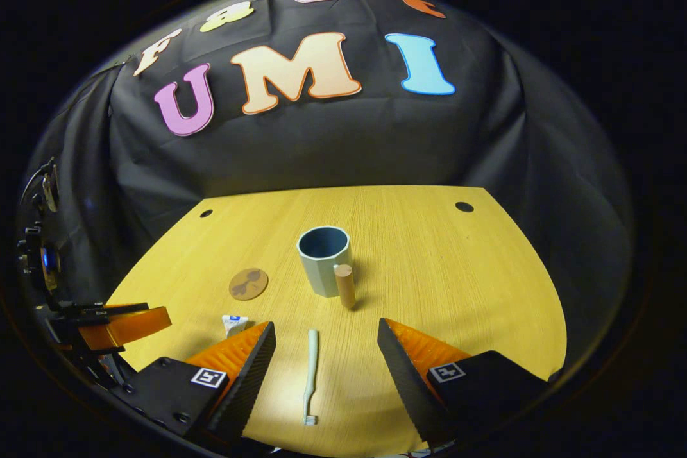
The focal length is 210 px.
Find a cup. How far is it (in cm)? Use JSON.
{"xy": [322, 244], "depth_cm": 34.4}
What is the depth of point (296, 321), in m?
0.30
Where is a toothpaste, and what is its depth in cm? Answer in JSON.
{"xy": [231, 321], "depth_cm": 27.3}
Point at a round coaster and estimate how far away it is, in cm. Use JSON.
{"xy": [249, 283], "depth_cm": 37.2}
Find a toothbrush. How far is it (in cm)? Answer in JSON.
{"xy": [314, 335], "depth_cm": 26.6}
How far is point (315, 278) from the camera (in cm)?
30.3
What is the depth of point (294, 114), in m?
0.53
